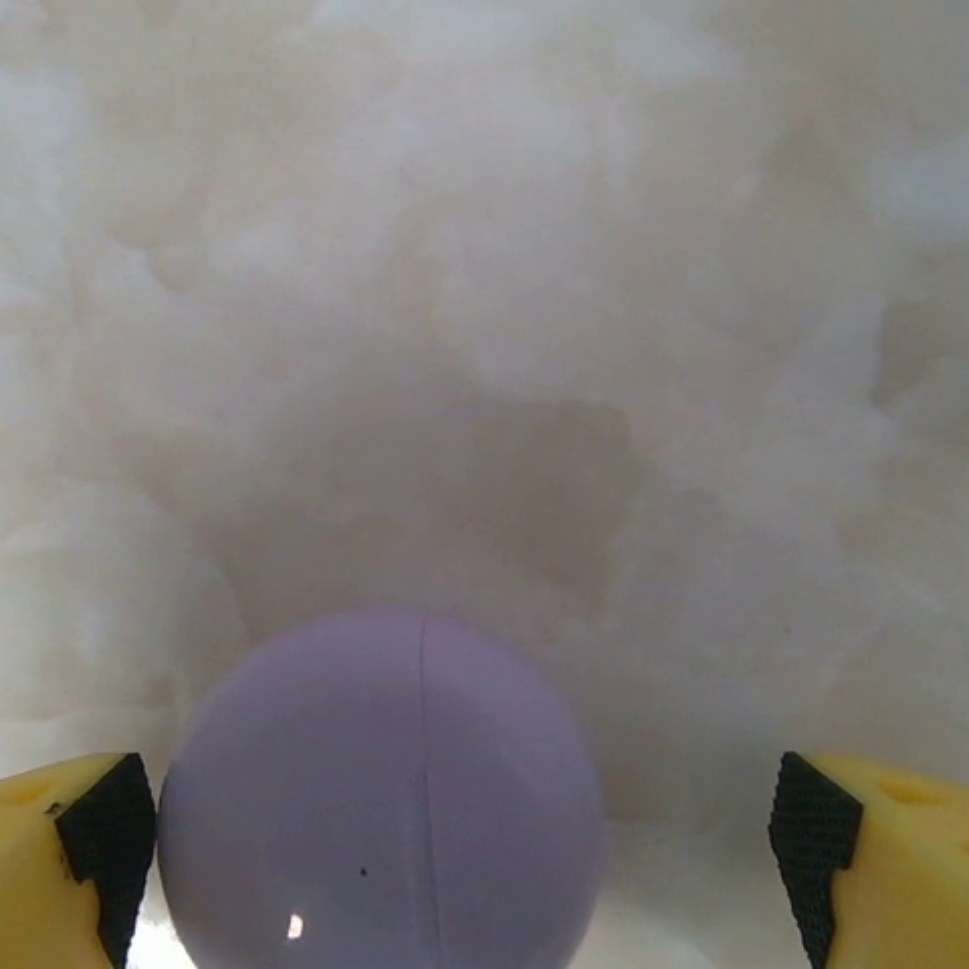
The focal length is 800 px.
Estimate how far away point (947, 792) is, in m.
0.077
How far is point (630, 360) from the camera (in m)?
0.099
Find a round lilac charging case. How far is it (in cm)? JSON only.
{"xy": [382, 802], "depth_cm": 8.2}
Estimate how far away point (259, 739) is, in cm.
8.4
